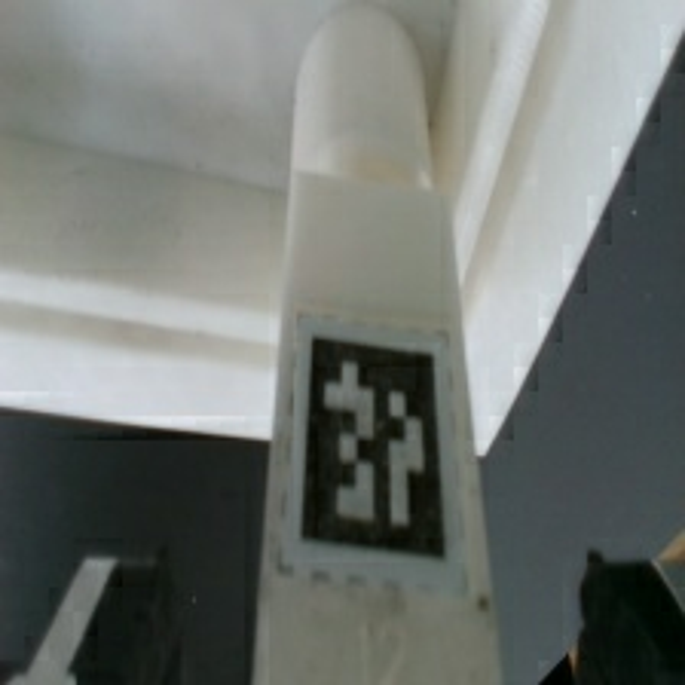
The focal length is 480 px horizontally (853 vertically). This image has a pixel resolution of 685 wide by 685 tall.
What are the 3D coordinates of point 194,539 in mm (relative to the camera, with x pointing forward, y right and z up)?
(238, -75, -56)

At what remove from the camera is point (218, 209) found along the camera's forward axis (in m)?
0.130

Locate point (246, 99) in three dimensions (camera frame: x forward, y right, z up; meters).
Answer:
(0.124, -0.026, 0.034)

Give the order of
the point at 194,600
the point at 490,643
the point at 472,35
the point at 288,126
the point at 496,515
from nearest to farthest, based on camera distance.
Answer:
1. the point at 490,643
2. the point at 472,35
3. the point at 288,126
4. the point at 496,515
5. the point at 194,600

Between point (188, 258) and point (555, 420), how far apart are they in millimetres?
148

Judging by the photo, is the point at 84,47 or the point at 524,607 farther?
the point at 524,607

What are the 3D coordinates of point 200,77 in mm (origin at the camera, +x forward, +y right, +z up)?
(121, -37, 36)

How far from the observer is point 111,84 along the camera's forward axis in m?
0.121

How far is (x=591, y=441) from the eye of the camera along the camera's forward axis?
0.671ft

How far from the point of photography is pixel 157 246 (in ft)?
0.400

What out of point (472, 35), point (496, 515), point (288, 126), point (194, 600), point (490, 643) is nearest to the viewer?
point (490, 643)

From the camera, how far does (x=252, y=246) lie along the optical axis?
0.420ft

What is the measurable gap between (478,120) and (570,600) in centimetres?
24.0

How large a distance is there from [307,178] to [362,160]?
1.3 cm

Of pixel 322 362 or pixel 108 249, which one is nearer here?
pixel 322 362

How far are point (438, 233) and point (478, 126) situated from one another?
0.018 meters

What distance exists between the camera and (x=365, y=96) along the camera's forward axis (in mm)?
104

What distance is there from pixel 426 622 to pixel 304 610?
0.054ft

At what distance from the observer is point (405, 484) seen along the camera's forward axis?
72 millimetres

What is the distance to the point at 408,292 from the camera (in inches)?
3.35

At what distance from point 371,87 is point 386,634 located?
0.067 m

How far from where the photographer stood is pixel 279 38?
117 millimetres

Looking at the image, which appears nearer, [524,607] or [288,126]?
[288,126]
